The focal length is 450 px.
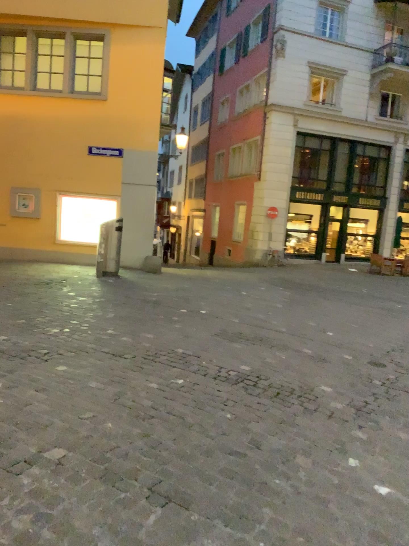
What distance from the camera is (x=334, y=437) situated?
9.38ft

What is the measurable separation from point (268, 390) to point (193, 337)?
1.52 m

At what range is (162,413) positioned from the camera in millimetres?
2980

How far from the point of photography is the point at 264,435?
2.81 metres

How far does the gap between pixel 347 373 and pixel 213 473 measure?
86.5 inches

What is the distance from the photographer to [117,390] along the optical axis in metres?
3.32

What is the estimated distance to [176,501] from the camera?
2109 millimetres

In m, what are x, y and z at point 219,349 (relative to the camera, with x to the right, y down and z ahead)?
(0.16, 0.83, 4.54)

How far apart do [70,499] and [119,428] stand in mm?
697

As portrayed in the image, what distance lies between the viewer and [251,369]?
405 cm

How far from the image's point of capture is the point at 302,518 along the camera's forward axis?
2.06 metres

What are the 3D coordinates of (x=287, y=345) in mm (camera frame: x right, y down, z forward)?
(903, 844, 4875)

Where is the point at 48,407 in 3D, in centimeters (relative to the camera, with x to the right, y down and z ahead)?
(-101, 92, 297)

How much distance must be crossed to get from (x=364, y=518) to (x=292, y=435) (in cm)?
77

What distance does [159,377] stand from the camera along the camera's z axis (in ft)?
12.0

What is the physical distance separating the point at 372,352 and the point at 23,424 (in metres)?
3.60

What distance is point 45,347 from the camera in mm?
4250

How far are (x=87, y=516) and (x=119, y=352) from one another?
2346mm
